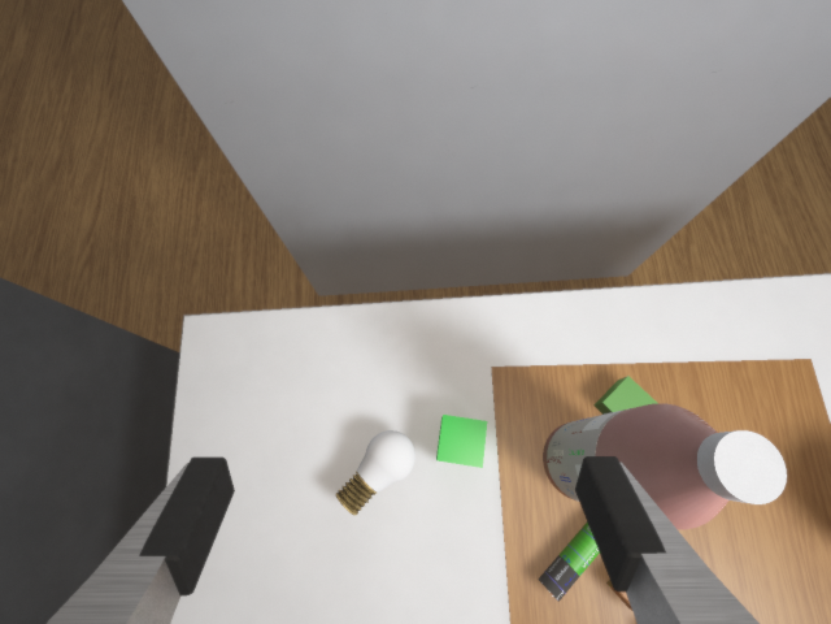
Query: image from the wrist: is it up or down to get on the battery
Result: down
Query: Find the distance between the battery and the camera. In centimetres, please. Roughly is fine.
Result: 36 centimeters
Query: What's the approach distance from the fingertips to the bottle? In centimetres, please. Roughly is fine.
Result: 9 centimeters
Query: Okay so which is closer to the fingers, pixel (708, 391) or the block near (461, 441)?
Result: the block near (461, 441)
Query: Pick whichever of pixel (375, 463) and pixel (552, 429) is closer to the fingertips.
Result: pixel (375, 463)
